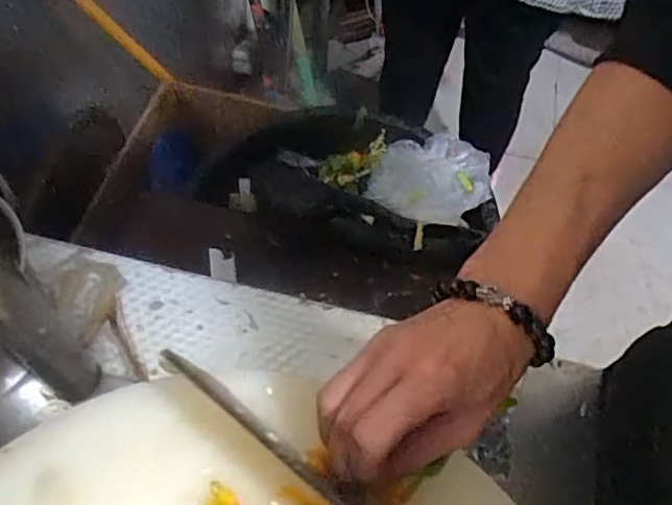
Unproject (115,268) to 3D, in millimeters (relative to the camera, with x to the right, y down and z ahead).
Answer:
(-202, 15, 572)

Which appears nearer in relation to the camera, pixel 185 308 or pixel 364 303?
pixel 185 308

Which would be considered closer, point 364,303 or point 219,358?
point 219,358

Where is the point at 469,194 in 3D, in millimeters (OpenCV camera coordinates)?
(184, -80, 864)

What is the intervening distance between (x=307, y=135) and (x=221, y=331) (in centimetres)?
51.1

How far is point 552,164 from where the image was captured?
1.240ft

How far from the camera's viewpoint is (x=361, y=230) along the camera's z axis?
0.777 meters

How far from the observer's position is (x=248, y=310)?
1.816 ft

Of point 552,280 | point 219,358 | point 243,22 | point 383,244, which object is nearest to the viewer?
point 552,280

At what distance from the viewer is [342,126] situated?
3.196 ft

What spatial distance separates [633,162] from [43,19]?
82.5cm

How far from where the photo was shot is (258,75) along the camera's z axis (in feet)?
5.727

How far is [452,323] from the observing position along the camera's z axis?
34.1 cm

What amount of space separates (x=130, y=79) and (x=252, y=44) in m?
0.643

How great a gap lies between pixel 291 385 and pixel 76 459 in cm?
13.4

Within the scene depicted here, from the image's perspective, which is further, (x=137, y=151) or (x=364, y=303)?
(x=137, y=151)

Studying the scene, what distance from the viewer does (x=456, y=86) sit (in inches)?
62.56

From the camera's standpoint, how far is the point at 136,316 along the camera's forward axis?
0.548m

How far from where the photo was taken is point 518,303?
349 mm

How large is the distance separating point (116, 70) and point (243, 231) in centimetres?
42.5

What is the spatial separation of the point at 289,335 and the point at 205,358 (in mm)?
74

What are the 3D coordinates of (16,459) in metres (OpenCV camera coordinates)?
(-0.189, 0.123, 0.371)

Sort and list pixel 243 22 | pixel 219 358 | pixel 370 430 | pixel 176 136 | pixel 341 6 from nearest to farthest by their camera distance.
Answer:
pixel 370 430 → pixel 219 358 → pixel 176 136 → pixel 243 22 → pixel 341 6
